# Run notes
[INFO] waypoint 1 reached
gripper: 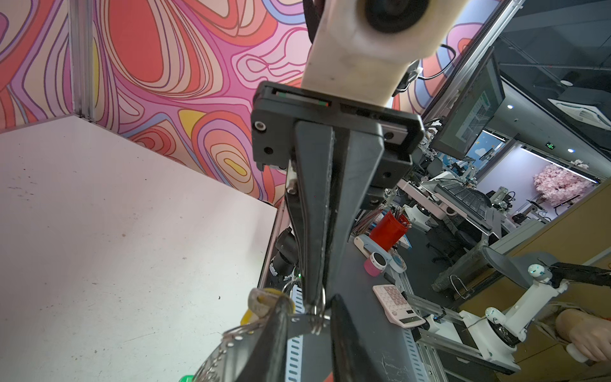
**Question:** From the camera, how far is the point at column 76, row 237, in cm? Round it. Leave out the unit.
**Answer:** 44

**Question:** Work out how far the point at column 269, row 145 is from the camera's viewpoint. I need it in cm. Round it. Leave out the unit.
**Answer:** 13

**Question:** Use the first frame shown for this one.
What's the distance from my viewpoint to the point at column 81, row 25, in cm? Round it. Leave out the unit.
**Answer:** 61

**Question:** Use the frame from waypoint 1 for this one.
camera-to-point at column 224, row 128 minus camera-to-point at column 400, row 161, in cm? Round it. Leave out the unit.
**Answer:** 60

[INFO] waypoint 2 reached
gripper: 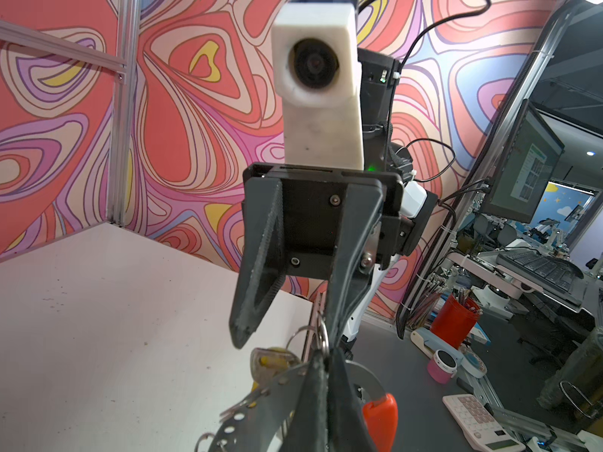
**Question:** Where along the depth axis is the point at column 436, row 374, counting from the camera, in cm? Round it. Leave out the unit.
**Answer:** 68

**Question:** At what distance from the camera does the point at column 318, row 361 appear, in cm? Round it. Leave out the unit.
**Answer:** 8

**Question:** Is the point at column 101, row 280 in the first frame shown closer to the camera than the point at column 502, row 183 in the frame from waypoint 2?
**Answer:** Yep.

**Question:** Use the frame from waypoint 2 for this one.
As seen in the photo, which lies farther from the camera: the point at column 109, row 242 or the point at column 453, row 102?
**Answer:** point at column 109, row 242

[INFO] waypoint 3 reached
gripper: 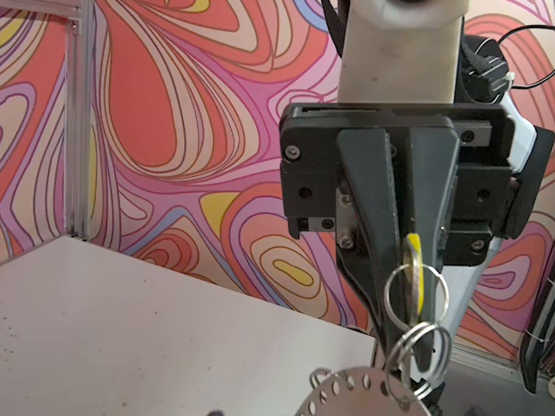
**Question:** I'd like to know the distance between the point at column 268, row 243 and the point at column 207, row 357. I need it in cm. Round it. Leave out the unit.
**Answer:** 27

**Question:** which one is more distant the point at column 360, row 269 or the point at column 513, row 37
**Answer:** point at column 513, row 37

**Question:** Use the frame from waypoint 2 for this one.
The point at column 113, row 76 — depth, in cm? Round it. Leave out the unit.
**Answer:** 75

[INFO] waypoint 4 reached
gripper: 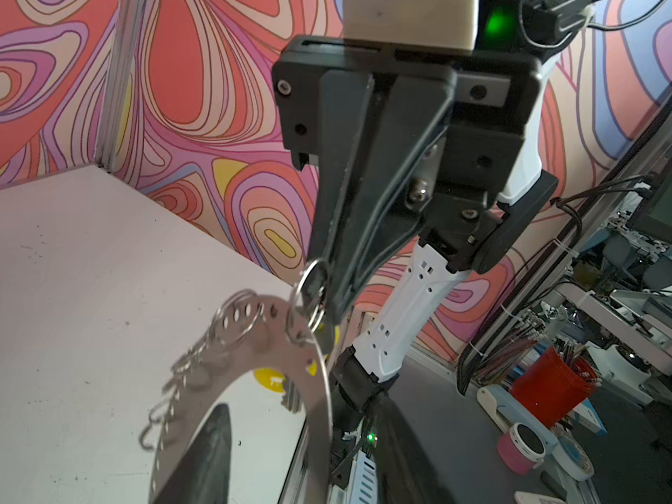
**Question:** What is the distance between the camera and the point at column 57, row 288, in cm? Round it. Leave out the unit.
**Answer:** 55

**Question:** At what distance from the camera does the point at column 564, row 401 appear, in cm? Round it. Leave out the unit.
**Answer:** 85

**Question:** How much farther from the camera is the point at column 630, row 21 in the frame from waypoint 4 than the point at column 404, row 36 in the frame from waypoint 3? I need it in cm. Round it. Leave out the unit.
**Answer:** 45

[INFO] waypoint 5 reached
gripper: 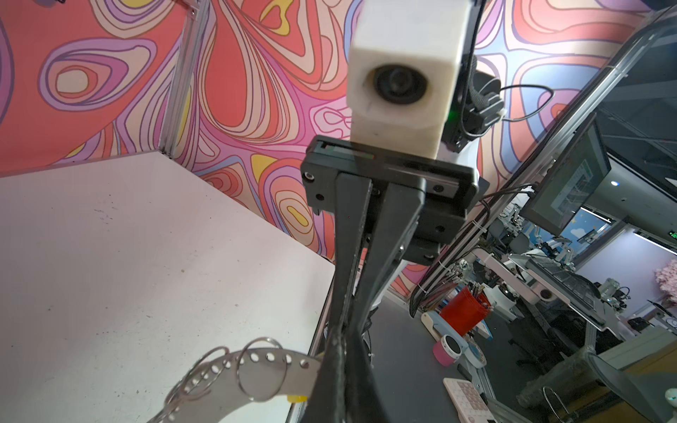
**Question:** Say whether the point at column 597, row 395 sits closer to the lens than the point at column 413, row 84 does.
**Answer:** Nope.

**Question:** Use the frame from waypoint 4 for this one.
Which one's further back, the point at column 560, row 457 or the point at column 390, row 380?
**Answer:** point at column 560, row 457

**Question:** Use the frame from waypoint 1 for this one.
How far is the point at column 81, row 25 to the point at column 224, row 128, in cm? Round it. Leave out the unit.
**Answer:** 45

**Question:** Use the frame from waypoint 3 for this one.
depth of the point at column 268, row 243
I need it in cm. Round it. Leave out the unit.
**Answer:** 91

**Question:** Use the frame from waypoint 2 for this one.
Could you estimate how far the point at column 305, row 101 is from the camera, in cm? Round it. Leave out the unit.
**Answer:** 12

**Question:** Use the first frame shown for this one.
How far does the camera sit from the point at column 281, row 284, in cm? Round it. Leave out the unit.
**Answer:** 55

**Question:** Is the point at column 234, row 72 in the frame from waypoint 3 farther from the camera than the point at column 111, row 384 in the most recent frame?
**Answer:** Yep.

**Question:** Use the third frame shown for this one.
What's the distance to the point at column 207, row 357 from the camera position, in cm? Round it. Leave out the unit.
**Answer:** 72

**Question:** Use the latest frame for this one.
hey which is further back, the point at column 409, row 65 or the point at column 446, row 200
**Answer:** point at column 446, row 200

